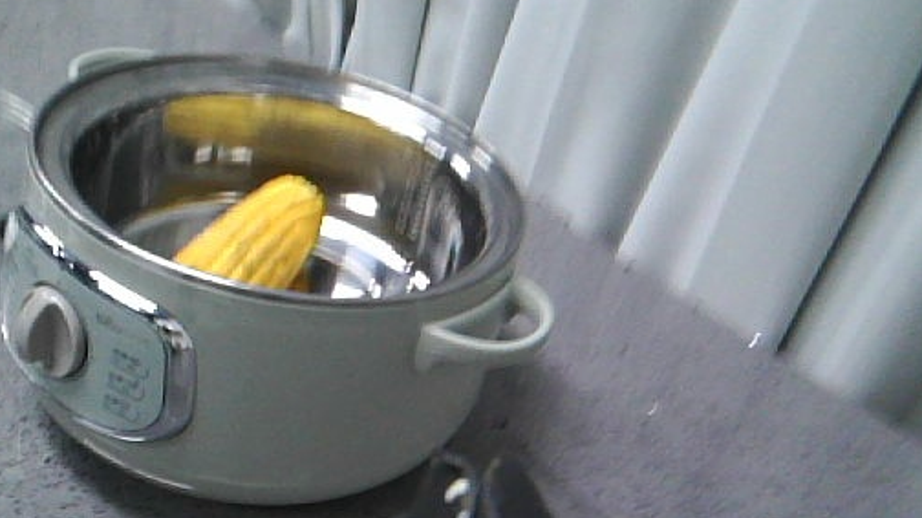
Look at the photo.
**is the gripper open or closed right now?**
The gripper looks closed or nearly closed, with its dark tips close together at the bottom edge.

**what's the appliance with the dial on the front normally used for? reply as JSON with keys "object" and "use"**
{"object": "slow cooker style pot", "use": "cooking food"}

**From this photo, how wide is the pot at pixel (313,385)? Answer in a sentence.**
Width-wise, the pot at pixel (313,385) comes in at 23 centimeters.

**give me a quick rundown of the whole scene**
A pale green cooker with a shiny metal interior sits on a grey surface, with a yellow corn-like item inside it. Pale curtain-like folds hang behind it, and dark gripper tips show at the bottom edge. The picture is tilted and a bit blurry.

